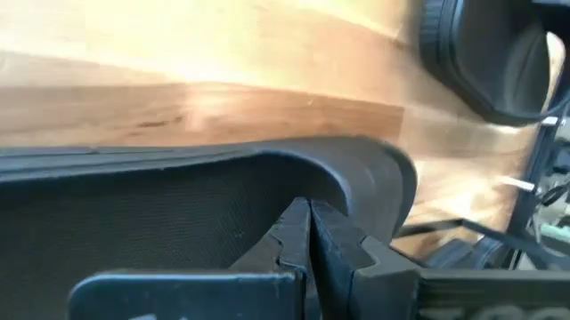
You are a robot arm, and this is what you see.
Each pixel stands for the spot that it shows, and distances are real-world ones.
how far between pixel (415, 259) and pixel (33, 36)
Tell me briefly.
Around 331 millimeters, point to point.
how far between pixel (446, 27) and pixel (272, 100)
Tell me briefly.
Around 122 millimeters, point to point.
how far between pixel (343, 180) and pixel (407, 25)
Tell me briefly.
Around 126 millimeters, point to point.
Could you figure out which of pixel (272, 100) and pixel (407, 25) is farther away? Tell me briefly.
It would be pixel (407, 25).
Of pixel (343, 180) and pixel (33, 36), which sits deeper in the scene? Tell me briefly.
Pixel (343, 180) is further.
Tell me if pixel (53, 199) is beyond 200 millimeters from the camera.
Nope
Is pixel (415, 259) or pixel (446, 27) the nearer one? Tell me briefly.
Pixel (446, 27) is in front.
